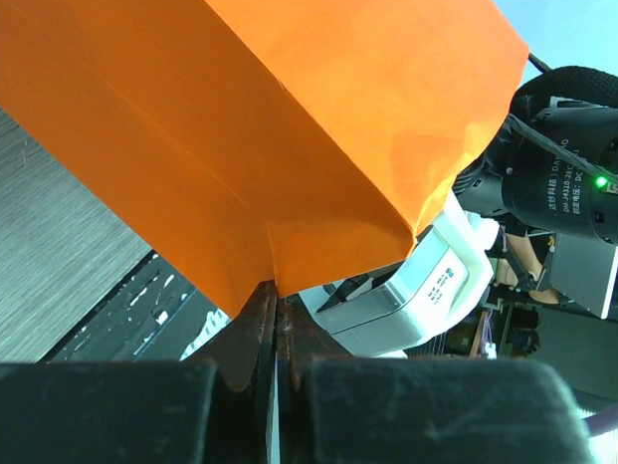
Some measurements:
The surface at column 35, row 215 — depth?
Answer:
26.6 centimeters.
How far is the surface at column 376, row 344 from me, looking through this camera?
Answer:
15.0 centimeters.
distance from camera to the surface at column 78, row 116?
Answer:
14.3 centimeters.
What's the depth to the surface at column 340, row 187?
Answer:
11.6 centimeters.
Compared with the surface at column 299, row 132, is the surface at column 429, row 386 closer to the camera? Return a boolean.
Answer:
True
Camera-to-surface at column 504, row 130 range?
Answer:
20.9 centimeters.
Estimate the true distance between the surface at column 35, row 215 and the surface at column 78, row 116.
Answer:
15.9 centimeters.
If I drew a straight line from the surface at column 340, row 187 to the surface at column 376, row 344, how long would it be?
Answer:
6.2 centimeters.
